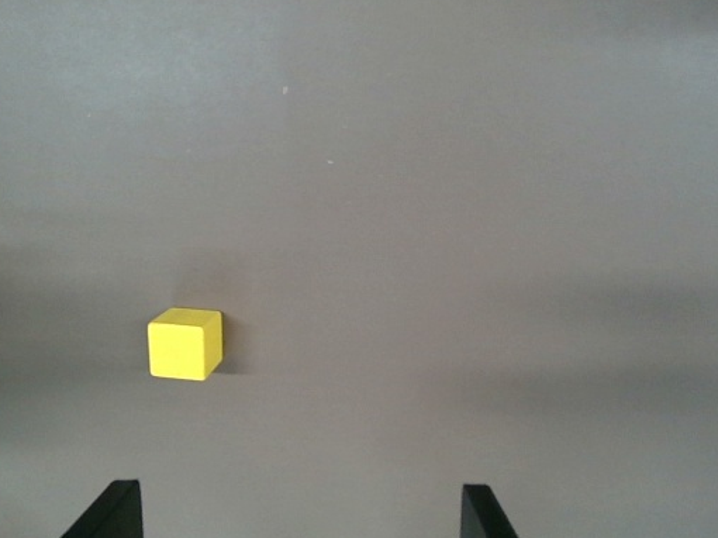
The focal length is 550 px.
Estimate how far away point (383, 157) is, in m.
0.444
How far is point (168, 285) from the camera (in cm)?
49.7
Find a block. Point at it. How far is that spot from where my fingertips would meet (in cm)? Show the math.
Where the fingertips would meet: pixel (306, 497), depth ≈ 16.4 cm
Block: pixel (185, 335), depth ≈ 46.0 cm
Ahead = object depth − fingertip depth = 46.0 − 16.4 = 29.6 cm
Right of the fingertips ≈ -12.2 cm
Down from the fingertips ≈ -2.9 cm
Straight-line distance = √(ahead² + right² + down²) = √(29.6² + (-12.2)² + (-2.9)²) = 32.1 cm
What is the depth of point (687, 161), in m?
0.418
